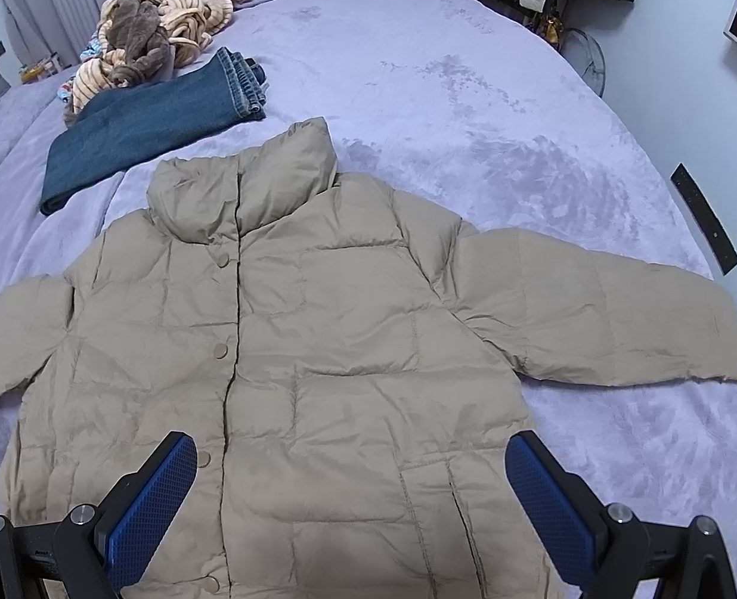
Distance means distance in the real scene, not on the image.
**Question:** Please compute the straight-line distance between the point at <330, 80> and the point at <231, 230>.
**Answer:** 40.5 cm

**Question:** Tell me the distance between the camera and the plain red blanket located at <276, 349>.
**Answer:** The camera can't see the plain red blanket from here.

